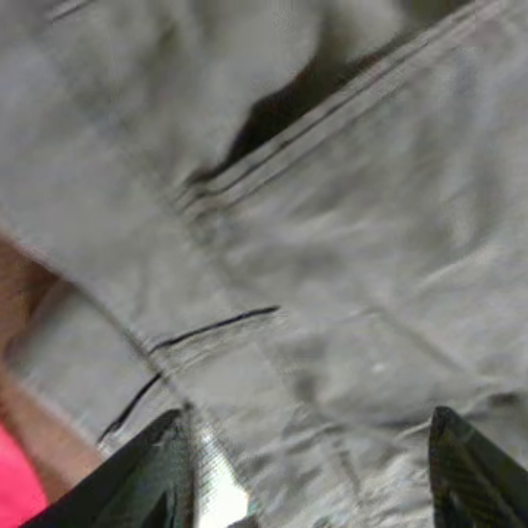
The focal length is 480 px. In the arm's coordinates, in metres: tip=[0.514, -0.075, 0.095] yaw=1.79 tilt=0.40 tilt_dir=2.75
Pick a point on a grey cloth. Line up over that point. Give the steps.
Grey cloth: pixel (390, 210)
Going straight down, the gripper lands at: (250, 316)
Error right in the picture ≈ 0.059 m
Error up in the picture ≈ 0.043 m
Picture right, in the arm's axes = (cos(yaw), sin(yaw)) = (cos(1.79), sin(1.79)) = (-0.217, 0.976)
Picture up, in the arm's axes = (-sin(yaw), cos(yaw)) = (-0.976, -0.217)
Move = error right · picture right + error up · picture up = 0.059 · (-0.217, 0.976) + 0.043 · (-0.976, -0.217) = (-0.055, 0.048) m
Target = tip + move = (0.514, -0.075) + (-0.055, 0.048) = (0.459, -0.027) m
Distance to move = √((-0.055)² + 0.048²) = 0.073 m
Lined up already (within 0.02 m)? 0.073 ≥ 0.02, so no
